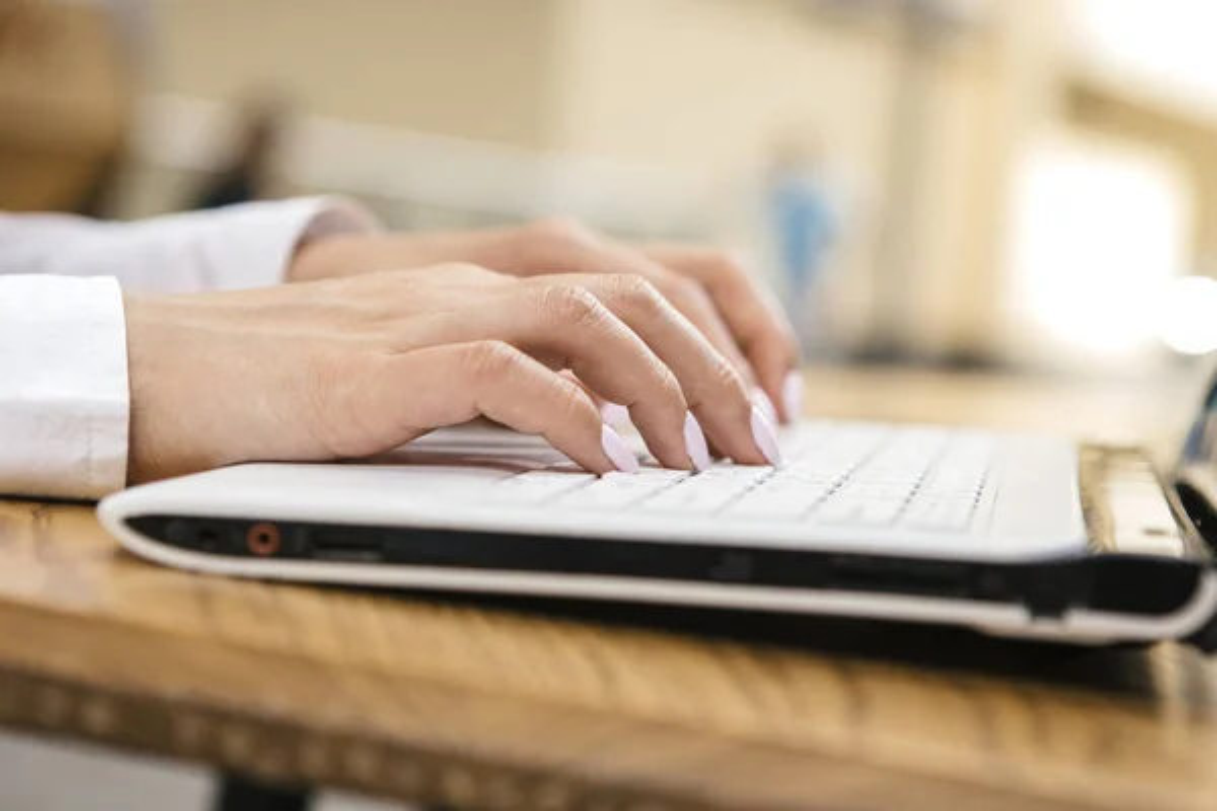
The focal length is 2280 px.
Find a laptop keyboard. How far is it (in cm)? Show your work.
Pixel: (800, 487)
Opposite edges: (495, 495), (986, 475)
Span in pixels = sqrt((986 - 495)^2 + (495 - 475)^2) = 491 px
Real span ≈ 10.0 cm
Depth = focal length * real span / span in pixels = 2280 * 10.0 / 491 = 46.4 cm
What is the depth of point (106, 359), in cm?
49.6
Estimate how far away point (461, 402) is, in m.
0.474
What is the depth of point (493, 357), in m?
0.472
